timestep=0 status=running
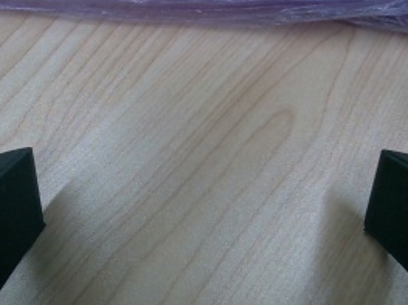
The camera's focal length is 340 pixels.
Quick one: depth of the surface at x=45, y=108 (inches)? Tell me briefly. Approximately 4.3 inches.
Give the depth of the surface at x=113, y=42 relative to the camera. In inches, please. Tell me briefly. 4.8 inches.
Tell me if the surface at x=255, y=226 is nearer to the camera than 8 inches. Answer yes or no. Yes.
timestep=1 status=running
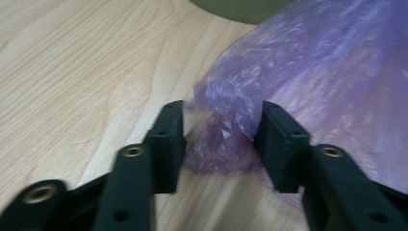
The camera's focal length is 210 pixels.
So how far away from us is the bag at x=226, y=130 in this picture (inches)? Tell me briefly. About 3.6 inches from the camera.
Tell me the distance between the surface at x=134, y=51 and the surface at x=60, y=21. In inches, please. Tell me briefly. Around 2.8 inches, point to point.
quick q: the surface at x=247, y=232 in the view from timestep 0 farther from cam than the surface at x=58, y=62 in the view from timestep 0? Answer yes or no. No.
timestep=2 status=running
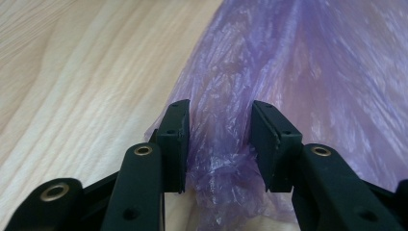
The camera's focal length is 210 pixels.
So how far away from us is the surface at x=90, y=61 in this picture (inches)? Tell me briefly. 5.1 inches.
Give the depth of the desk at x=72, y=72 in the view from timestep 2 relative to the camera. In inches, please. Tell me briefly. 5.0 inches or so.
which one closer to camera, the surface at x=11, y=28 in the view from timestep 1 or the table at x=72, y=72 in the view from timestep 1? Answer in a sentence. I'd say the table at x=72, y=72 in the view from timestep 1.
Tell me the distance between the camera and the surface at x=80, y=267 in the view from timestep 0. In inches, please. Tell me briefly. Roughly 3.5 inches from the viewpoint.
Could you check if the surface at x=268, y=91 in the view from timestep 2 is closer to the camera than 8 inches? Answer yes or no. Yes.
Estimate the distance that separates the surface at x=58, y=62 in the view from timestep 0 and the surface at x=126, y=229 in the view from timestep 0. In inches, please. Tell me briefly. Close to 2.6 inches.
